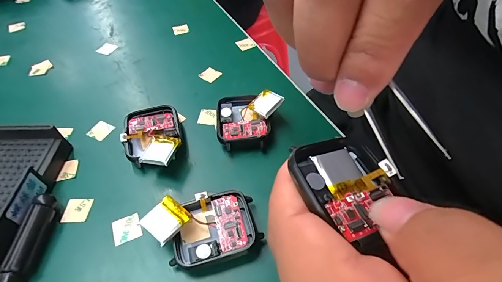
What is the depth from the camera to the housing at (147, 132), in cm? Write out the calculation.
Opposite edges: (163, 104), (163, 166)
Physical size across the view: about 4.2 cm
Size in pixels = 166 - 104 = 62 px
Focal length: about 300 px
Depth = focal length * physical size / size in pixels = 300 * 4.2 / 62 = 20.3 cm
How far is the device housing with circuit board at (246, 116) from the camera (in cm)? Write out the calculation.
Opposite edges: (218, 102), (283, 102)
Physical size across the view: about 4.5 cm
Size in pixels = 283 - 218 = 65 px
Depth = focal length * physical size / size in pixels = 300 * 4.5 / 65 = 20.8 cm
